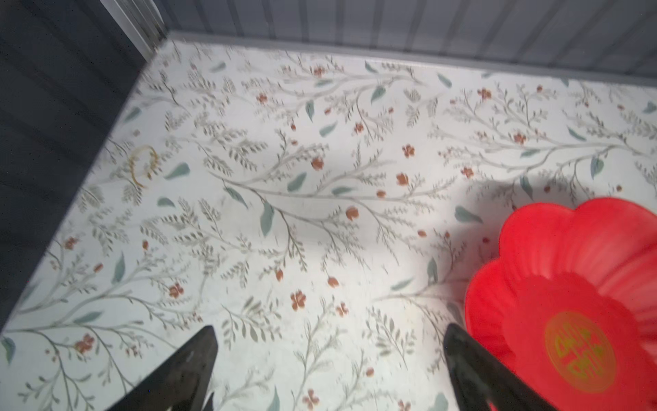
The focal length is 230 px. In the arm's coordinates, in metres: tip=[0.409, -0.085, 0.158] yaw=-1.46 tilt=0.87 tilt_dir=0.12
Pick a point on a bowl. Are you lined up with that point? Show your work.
Bowl: pixel (568, 267)
Where the gripper would land if lowered vertically: (327, 322)
Error right in the image ~ 0.250 m
Error up in the image ~ 0.047 m
Image right, in the arm's axes = (cos(yaw), sin(yaw)) = (cos(-1.46), sin(-1.46)) = (0.111, -0.994)
Image up, in the arm's axes = (-sin(yaw), cos(yaw)) = (0.994, 0.111)
Move = error right * image right + error up * image up = 0.250 * (0.111, -0.994) + 0.047 * (0.994, 0.111) = (0.074, -0.243) m
Goal = tip + move = (0.409, -0.085) + (0.074, -0.243) = (0.483, -0.328) m
Distance to move = sqrt(0.074**2 + (-0.243)**2) = 0.254 m
Lined up (within 0.02 m)? 0.254 >= 0.02, so no
